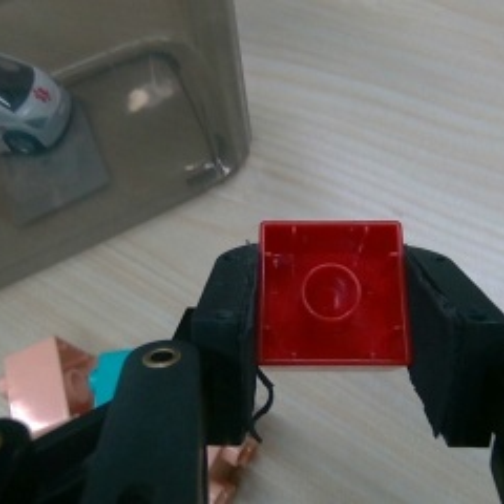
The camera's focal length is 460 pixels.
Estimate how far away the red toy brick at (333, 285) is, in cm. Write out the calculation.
Real span ≈ 3.1 cm
Endpoints: (333, 221), (333, 364)
Span in pixels = 364 - 221 = 143 px
Depth = focal length × real span / span in pixels = 460 × 3.1 / 143 = 10.0 cm
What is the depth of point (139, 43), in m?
0.276
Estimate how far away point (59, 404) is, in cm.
15.0
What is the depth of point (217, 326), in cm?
7.3
